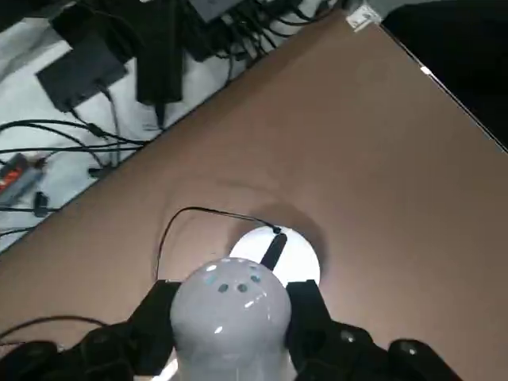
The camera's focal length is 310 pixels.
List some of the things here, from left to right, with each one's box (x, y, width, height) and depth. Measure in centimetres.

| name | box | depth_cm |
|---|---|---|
| power strip | [0, 153, 44, 54] | 54.5 |
| black power adapter | [137, 0, 47, 128] | 54.9 |

